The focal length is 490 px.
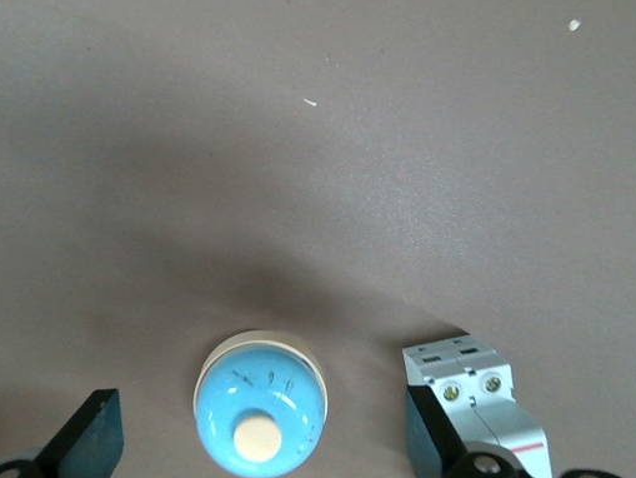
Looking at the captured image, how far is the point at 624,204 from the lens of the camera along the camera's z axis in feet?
0.789

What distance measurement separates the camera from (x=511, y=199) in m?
0.236

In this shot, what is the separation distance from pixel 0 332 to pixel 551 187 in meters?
0.274

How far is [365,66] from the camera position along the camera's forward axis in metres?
0.222

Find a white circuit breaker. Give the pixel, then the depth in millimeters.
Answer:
(480,406), 202 millimeters

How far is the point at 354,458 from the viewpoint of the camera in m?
0.250

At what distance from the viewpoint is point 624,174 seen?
23.8 centimetres

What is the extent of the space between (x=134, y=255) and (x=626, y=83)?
0.248 m

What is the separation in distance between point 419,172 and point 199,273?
0.115m

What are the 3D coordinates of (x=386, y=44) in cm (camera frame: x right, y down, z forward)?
(3.2, -9.0, 22.1)

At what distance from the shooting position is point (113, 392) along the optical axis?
14.4 centimetres

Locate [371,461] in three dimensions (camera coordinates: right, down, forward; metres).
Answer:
(0.027, 0.112, 0.250)

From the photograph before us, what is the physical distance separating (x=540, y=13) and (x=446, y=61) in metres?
0.049

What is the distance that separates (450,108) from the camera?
22.8cm

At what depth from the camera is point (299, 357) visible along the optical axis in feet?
0.740

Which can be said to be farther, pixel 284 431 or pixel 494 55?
pixel 494 55

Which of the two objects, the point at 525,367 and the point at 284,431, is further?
the point at 525,367
